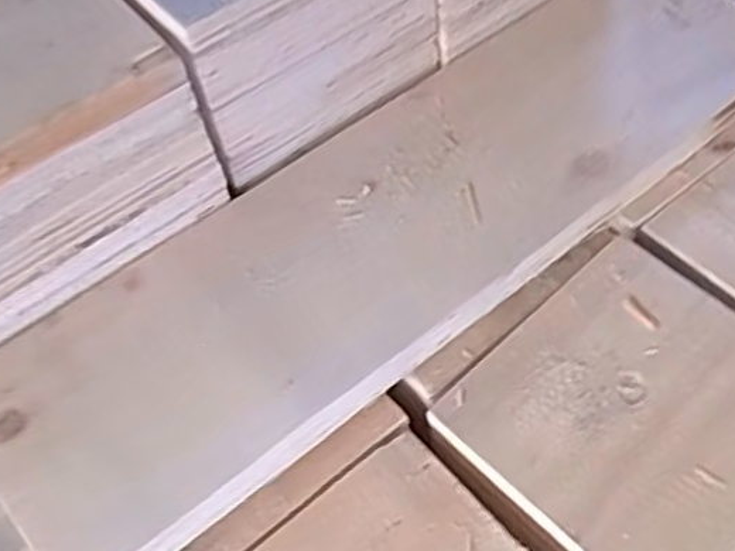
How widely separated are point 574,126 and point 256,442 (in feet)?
0.51

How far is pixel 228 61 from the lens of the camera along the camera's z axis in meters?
0.27

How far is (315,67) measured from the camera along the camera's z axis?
29.7cm

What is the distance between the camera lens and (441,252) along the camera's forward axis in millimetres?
280

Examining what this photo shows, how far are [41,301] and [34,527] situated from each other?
2.86 inches

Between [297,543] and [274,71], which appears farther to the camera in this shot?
[274,71]

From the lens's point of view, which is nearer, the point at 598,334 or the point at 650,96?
the point at 598,334

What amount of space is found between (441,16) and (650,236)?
0.355ft

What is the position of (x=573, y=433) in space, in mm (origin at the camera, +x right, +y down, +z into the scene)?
(61, 47, 253)

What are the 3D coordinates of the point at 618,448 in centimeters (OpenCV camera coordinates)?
(7.3, 5.0, 24.8)

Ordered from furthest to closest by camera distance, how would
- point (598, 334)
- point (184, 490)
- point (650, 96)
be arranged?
1. point (650, 96)
2. point (598, 334)
3. point (184, 490)

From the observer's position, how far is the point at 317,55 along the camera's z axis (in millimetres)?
294

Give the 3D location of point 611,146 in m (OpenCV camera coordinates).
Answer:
(0.084, -0.044, 0.297)

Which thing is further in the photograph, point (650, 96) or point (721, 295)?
point (650, 96)

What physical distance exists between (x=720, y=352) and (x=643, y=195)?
0.07m

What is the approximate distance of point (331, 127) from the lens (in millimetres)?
318

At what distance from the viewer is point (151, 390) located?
26.4 cm

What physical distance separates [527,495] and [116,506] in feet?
0.37

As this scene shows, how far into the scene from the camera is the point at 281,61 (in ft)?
0.94

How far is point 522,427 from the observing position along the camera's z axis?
257 millimetres

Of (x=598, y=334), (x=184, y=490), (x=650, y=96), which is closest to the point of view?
(x=184, y=490)

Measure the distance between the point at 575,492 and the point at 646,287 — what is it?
0.07 meters

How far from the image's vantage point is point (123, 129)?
0.862 ft
